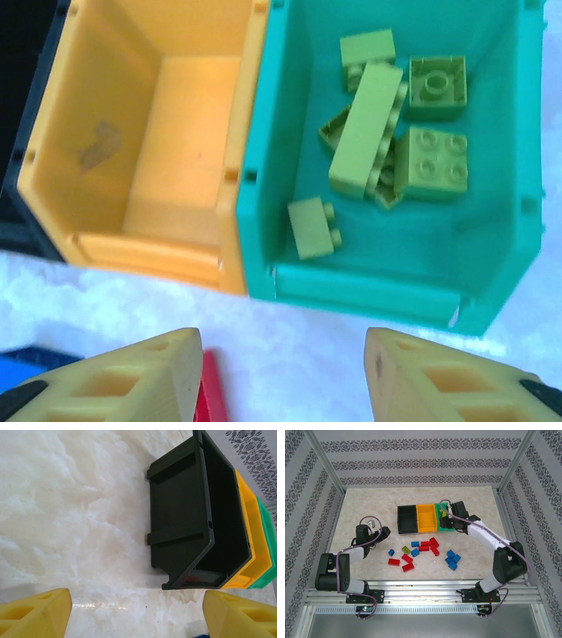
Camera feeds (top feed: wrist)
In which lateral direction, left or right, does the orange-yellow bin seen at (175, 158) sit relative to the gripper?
Left.

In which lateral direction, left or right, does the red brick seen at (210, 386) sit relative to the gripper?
Left.

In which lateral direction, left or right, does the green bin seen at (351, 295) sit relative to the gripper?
Right.

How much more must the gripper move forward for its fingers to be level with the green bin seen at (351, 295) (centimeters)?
7.1 centimeters.

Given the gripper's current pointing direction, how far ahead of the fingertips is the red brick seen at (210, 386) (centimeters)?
7.1 centimeters.

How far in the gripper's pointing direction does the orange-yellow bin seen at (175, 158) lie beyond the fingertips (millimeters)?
175 millimeters.

